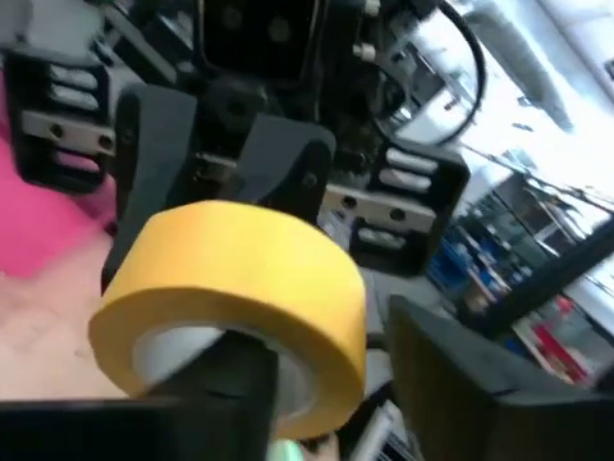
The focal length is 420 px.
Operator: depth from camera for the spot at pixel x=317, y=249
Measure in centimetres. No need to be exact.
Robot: 9 centimetres.
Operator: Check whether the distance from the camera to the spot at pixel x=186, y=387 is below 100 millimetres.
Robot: Yes.
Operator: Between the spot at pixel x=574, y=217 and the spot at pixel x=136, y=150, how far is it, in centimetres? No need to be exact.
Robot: 484 centimetres.
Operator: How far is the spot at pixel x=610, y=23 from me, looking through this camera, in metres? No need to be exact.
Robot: 3.21 metres.
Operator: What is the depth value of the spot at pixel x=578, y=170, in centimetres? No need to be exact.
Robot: 404 centimetres.
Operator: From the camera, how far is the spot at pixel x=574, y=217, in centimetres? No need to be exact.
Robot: 416 centimetres.
